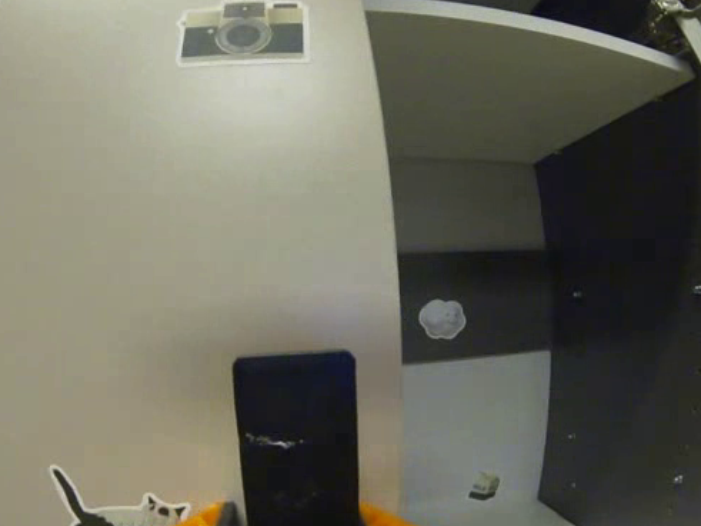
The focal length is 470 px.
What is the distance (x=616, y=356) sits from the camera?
0.347m

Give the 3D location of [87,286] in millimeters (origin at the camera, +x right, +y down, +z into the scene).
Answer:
(-83, 7, 127)

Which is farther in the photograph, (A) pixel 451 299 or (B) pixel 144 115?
(A) pixel 451 299

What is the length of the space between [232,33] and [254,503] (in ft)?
0.568

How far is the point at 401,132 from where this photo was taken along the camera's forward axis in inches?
14.84

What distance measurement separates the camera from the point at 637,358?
1.040 feet

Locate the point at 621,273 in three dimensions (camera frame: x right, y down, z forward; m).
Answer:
(0.232, 0.005, 0.340)

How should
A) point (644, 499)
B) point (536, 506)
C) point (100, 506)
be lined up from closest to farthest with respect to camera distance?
point (100, 506) < point (644, 499) < point (536, 506)

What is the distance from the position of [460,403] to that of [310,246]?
1.239 feet

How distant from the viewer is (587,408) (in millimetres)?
384

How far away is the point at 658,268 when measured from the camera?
291mm

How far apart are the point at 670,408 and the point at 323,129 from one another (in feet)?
1.077

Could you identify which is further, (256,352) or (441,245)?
(441,245)

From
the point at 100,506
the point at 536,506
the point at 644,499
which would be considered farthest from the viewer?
the point at 536,506

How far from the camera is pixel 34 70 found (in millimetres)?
133

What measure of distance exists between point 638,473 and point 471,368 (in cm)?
21.5

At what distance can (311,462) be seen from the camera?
0.099 m

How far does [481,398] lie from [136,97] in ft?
1.455

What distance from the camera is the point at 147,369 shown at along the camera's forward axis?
0.128 metres

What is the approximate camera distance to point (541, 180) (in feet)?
1.507

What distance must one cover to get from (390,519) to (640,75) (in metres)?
0.329

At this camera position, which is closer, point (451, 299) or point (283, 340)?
point (283, 340)

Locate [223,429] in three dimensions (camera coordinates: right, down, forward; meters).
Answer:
(-0.039, 0.059, 0.129)
